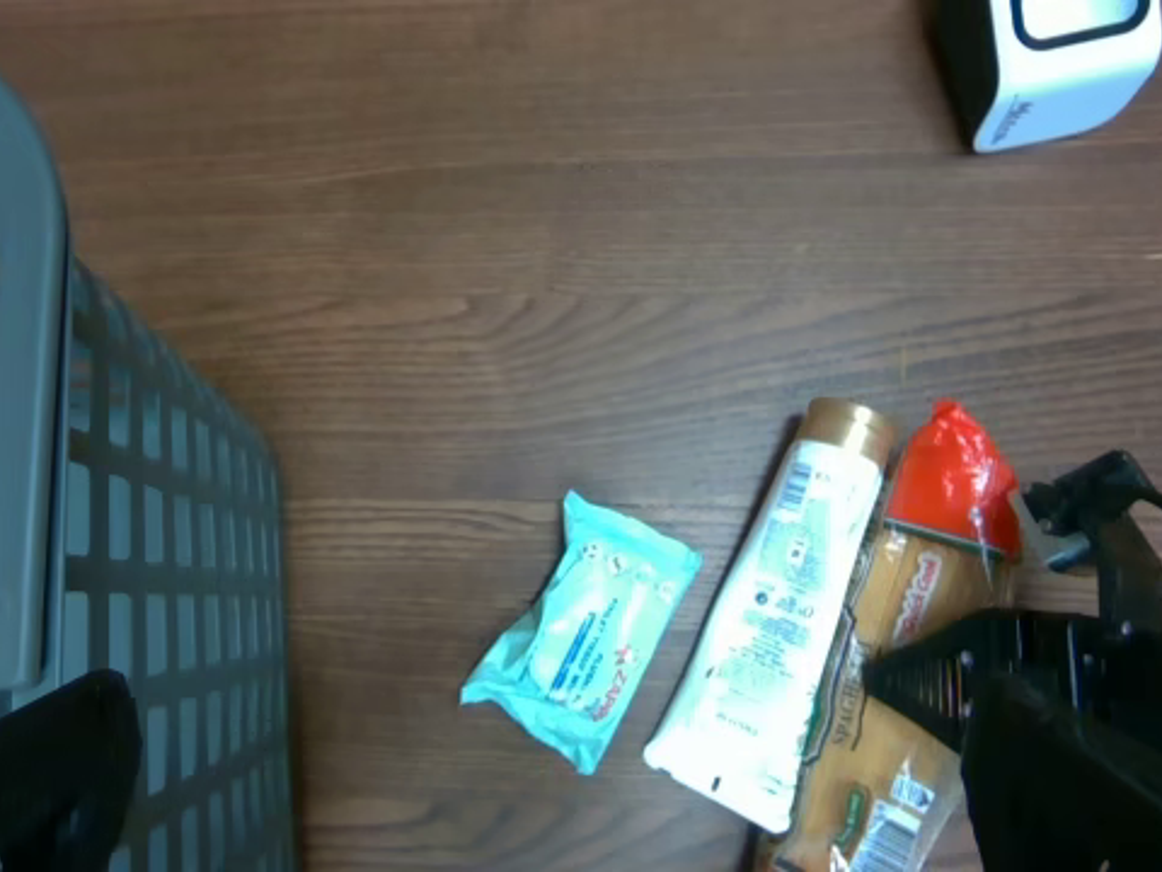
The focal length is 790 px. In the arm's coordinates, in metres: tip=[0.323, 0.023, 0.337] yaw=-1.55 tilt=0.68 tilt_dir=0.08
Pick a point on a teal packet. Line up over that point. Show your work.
Teal packet: pixel (560, 669)
Where the gripper would land: (563, 642)
Offset right in the image ≈ -0.001 m
Offset up in the image ≈ -0.014 m
Image right, in the arm's axes = (cos(yaw), sin(yaw)) = (cos(-1.55), sin(-1.55)) = (0.021, -1.000)
Image up, in the arm's axes = (-sin(yaw), cos(yaw)) = (1.000, 0.021)
Move = offset right × image right + offset up × image up = -0.001 × (0.021, -1.000) + (-0.014) × (1.000, 0.021) = (-0.014, 0.001) m
Goal = tip + move = (0.323, 0.023) + (-0.014, 0.001) = (0.309, 0.024) m
Distance to move = √((-0.014)² + 0.001²) = 0.014 m
Already lined up (within 0.02 m)? 0.014 < 0.02, so yes
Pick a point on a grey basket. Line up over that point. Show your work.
Grey basket: pixel (20, 541)
Where the gripper would land: (563, 642)
Offset right in the image ≈ -0.114 m
Offset up in the image ≈ 0.026 m
Image right, in the arm's axes = (cos(yaw), sin(yaw)) = (cos(-1.55), sin(-1.55)) = (0.021, -1.000)
Image up, in the arm's axes = (-sin(yaw), cos(yaw)) = (1.000, 0.021)
Move = offset right × image right + offset up × image up = -0.114 × (0.021, -1.000) + 0.026 × (1.000, 0.021) = (0.024, 0.115) m
Goal = tip + move = (0.323, 0.023) + (0.024, 0.115) = (0.347, 0.138) m
Distance to move = √(0.024² + 0.115²) = 0.117 m
Already lined up (within 0.02 m)? 0.117 ≥ 0.02, so no
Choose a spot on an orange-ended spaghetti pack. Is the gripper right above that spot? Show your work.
Orange-ended spaghetti pack: pixel (882, 790)
Where the gripper would land: (563, 642)
Offset right in the image ≈ 0.153 m
Offset up in the image ≈ -0.067 m
Image right, in the arm's axes = (cos(yaw), sin(yaw)) = (cos(-1.55), sin(-1.55)) = (0.021, -1.000)
Image up, in the arm's axes = (-sin(yaw), cos(yaw)) = (1.000, 0.021)
Move = offset right × image right + offset up × image up = 0.153 × (0.021, -1.000) + (-0.067) × (1.000, 0.021) = (-0.064, -0.154) m
Goal = tip + move = (0.323, 0.023) + (-0.064, -0.154) = (0.259, -0.131) m
Distance to move = √((-0.064)² + (-0.154)²) = 0.167 m
Lined up (within 0.02 m)? 0.167 ≥ 0.02, so no
